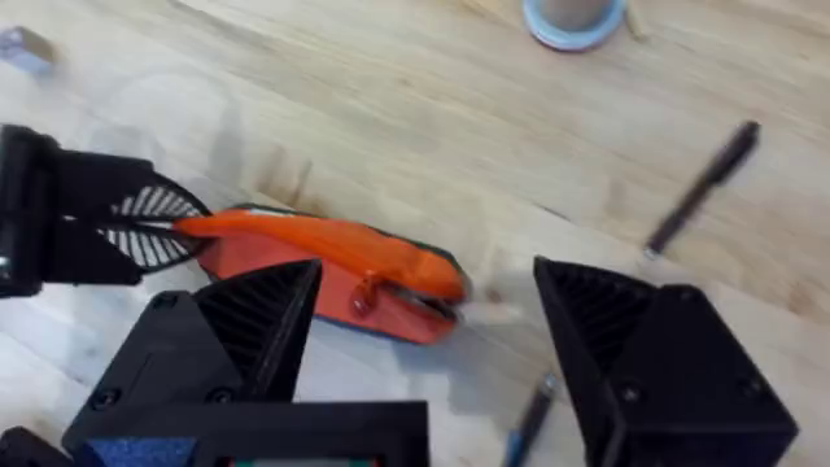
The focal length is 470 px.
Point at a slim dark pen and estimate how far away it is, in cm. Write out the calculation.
Pixel: (735, 151)
Opposite edges: (648, 256), (758, 125)
Span in the image = sqrt((758 - 648)**2 + (256 - 125)**2) = 171 px
Real span ~ 13.1 cm
Distance = focal length * real span / span in the image = 470 * 13.1 / 171 = 36.0 cm
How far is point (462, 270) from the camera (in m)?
0.391
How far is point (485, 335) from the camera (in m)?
0.382
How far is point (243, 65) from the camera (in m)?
0.457
